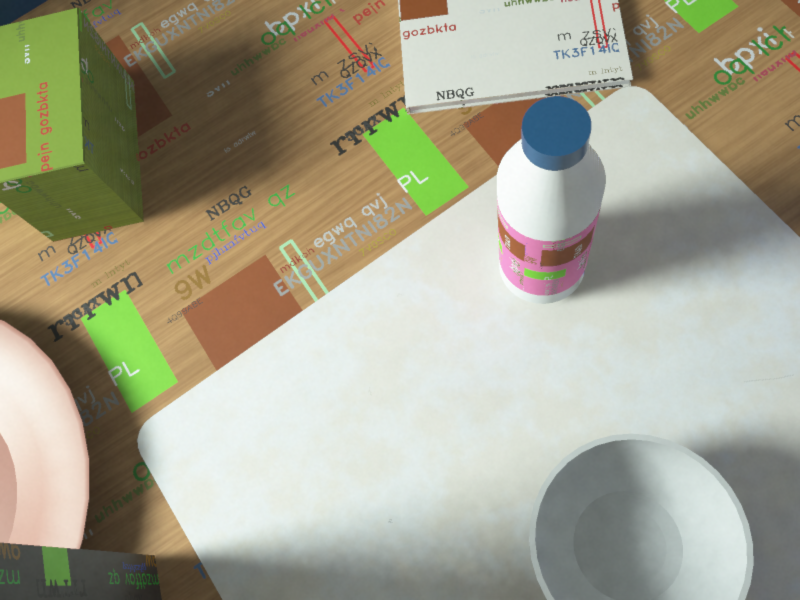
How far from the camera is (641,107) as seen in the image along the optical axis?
0.523 meters

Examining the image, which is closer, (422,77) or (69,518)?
(69,518)

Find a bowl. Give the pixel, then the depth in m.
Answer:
(639,525), 0.434 m

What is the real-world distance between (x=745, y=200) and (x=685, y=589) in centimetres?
23.5

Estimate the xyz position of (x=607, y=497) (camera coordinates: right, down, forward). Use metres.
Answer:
(0.115, 0.109, 0.440)

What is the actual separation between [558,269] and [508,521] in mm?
144

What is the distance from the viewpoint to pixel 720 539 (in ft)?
1.343

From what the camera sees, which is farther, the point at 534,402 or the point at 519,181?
the point at 534,402

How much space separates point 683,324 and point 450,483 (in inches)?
6.55

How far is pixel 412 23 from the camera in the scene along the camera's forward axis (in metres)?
0.559

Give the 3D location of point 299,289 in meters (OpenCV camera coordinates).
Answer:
(-0.064, -0.007, 0.511)

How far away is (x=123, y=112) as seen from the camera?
548mm

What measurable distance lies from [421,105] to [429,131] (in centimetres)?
1.8

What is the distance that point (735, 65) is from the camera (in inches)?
20.68

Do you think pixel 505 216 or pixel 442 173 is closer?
pixel 505 216

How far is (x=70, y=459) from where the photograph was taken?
47.3cm

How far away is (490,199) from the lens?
0.515 meters

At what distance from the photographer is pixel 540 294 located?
18.56 inches
